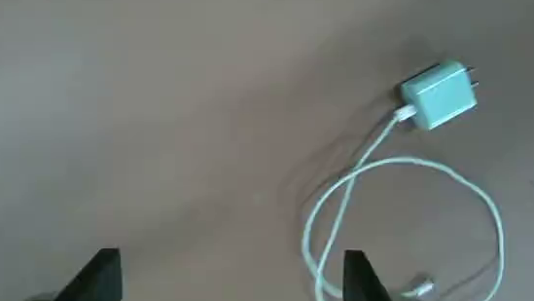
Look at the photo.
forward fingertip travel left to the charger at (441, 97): 16 centimeters
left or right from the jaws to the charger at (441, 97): right
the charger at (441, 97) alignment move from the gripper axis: 15 centimeters to the right, 6 centimeters up
